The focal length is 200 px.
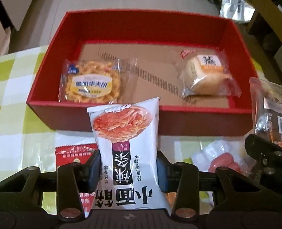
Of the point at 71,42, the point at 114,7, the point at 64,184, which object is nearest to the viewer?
the point at 64,184

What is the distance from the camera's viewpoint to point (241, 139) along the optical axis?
25.1cm

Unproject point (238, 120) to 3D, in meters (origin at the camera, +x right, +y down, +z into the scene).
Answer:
(0.115, 0.007, 0.209)

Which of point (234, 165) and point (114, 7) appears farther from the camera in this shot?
point (114, 7)

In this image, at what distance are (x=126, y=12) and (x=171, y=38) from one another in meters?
0.092

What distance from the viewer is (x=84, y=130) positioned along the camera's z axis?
0.816 ft

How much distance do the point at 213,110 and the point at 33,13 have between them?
1032mm

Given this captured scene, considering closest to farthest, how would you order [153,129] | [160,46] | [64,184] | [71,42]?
[64,184] → [153,129] → [71,42] → [160,46]

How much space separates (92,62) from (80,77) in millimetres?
33

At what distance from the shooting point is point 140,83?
0.945 feet

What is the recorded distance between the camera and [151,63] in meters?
0.309

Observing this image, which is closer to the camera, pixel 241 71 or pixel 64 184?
pixel 64 184

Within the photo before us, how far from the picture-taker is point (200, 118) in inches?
8.18

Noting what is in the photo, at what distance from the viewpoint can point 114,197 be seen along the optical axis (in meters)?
0.124

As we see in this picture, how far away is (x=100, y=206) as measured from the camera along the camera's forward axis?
121 mm

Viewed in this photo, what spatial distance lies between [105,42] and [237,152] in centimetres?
28.2

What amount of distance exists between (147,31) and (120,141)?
0.238 metres

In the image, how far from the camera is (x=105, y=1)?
2.768ft

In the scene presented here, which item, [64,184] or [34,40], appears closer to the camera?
[64,184]

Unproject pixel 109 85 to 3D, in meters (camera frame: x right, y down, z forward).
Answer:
(-0.041, -0.038, 0.250)

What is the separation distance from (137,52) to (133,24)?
0.049 m

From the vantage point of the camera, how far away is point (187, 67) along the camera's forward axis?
0.263 meters

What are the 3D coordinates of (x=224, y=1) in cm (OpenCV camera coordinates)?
(33.2, -43.8, 61.8)
